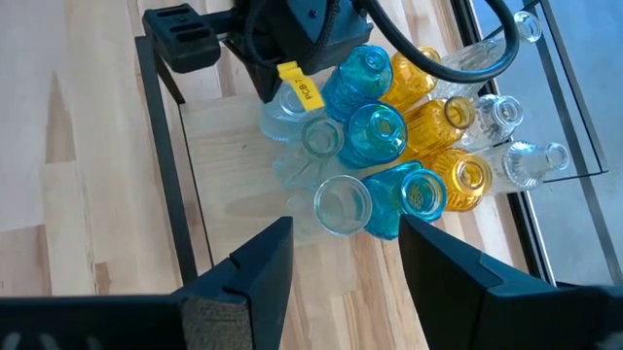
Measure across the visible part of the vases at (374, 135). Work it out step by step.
Real span ~ 6.5 cm
Endpoints: (368, 166), (381, 104)
Span in the image = sqrt((381 - 368)**2 + (166 - 104)**2) = 63 px
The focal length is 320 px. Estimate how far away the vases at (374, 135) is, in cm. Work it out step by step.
Distance from the camera = focal length * real span / span in the image = 320 * 6.5 / 63 = 33.0 cm
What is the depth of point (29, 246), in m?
0.351
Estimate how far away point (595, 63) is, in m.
1.784
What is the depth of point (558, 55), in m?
1.719
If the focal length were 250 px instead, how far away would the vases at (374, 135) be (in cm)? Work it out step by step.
Distance from the camera = focal length * real span / span in the image = 250 * 6.5 / 63 = 25.8 cm
